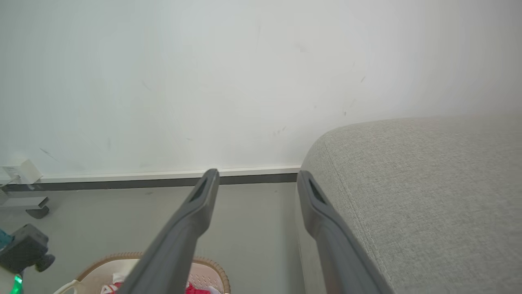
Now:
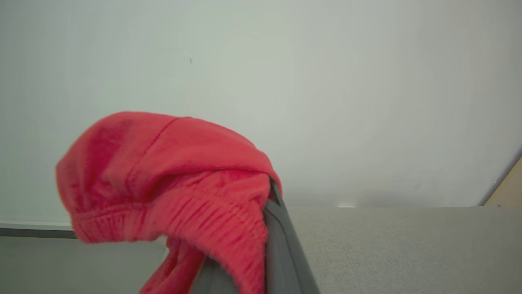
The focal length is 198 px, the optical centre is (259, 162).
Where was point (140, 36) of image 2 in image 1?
out of view
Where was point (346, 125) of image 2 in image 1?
[463, 10]
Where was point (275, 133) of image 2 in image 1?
[373, 35]
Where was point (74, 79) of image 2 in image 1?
[163, 14]
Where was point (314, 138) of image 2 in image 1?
[423, 34]
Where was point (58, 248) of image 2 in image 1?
[169, 192]
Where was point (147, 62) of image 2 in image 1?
out of view
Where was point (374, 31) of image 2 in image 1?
out of view
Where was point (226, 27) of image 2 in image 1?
out of view
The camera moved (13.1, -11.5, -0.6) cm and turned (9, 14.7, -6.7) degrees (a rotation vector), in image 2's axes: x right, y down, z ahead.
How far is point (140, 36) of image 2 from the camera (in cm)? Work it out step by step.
In image 1: out of view, so can't triangulate
Depth by eye ≈ 42.3 cm
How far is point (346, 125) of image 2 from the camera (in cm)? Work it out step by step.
In image 1: (463, 10)
Lens distortion: too large to triangulate
Depth by eye ≈ 58.0 cm
